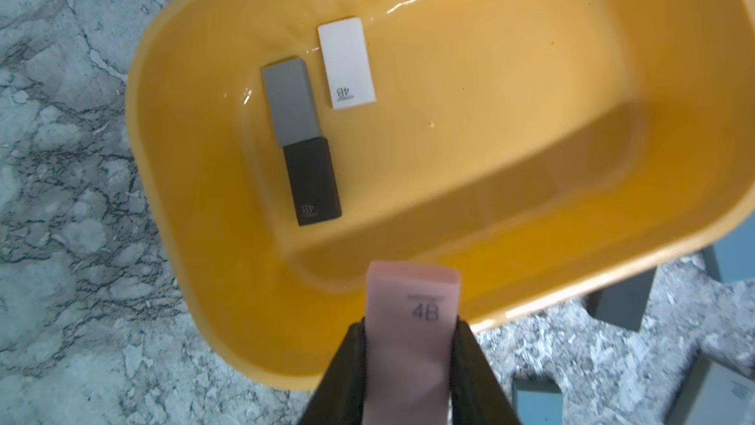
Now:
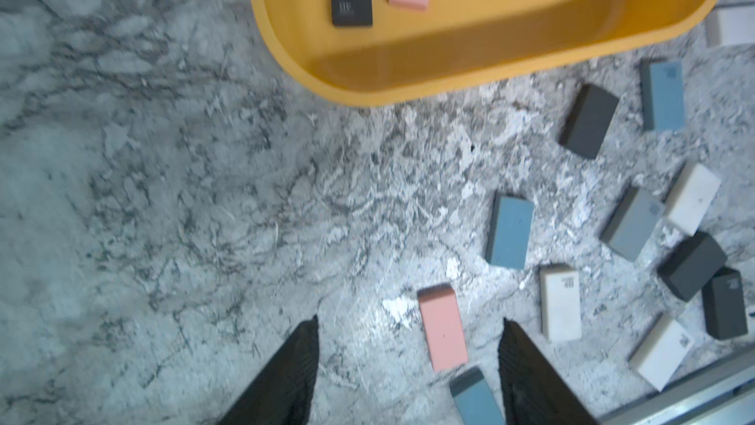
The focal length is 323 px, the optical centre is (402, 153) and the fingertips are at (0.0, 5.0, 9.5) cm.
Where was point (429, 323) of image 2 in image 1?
out of view
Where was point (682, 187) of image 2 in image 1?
out of view
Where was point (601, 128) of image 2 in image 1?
[641, 292]
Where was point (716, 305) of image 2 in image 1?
out of view
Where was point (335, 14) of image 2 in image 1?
[300, 216]
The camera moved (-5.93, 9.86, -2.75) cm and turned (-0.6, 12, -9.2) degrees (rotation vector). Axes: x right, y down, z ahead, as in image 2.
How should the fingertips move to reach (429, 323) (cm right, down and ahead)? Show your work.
Match in image 1: out of view, so can't triangulate
Depth by eye: about 20.9 cm
Right of the camera: about 1.7 cm
Down from the camera: about 10.3 cm
From the fingertips = (right, down, depth) - fingertips = (1.7, 10.3, 20.9) - (0.0, 5.0, 9.5) = (1.7, 5.3, 11.4) cm
If I closed now, would that point be between the fingertips? no
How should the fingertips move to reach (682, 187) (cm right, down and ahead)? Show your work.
Match in image 1: out of view, so can't triangulate
Depth by eye: about 22.9 cm
Right of the camera: about 19.8 cm
Down from the camera: about 2.2 cm
From the fingertips = (right, down, depth) - fingertips = (19.8, 2.2, 22.9) - (0.0, 5.0, 9.5) = (19.8, -2.8, 13.4) cm
If I closed now, would that point be between the fingertips? no
